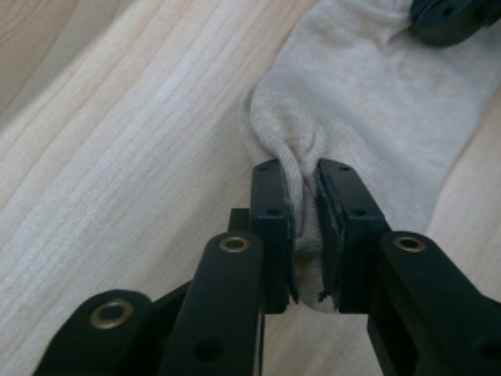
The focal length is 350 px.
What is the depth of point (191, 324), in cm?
5.6
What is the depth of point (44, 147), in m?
0.133
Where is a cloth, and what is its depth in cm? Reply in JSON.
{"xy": [366, 100], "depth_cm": 14.1}
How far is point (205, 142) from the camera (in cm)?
13.9
